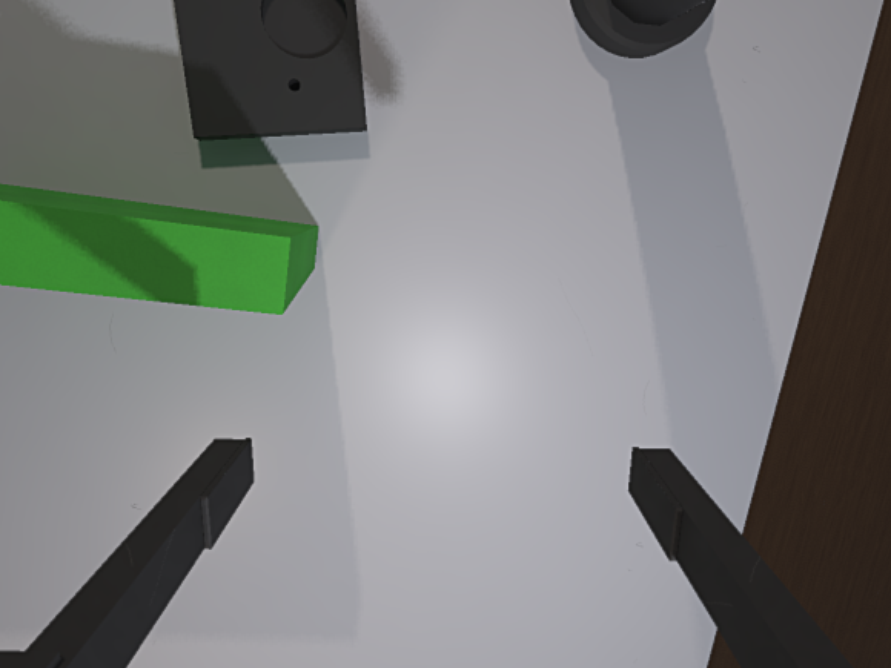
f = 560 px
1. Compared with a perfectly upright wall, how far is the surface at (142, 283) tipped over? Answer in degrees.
90 degrees
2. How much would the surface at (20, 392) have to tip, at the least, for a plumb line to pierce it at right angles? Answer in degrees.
0 degrees
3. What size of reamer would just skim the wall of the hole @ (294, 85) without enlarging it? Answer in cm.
0.7 centimetres
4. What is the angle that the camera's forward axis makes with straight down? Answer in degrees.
15 degrees
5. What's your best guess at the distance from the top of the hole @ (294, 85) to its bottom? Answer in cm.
1.0 centimetres
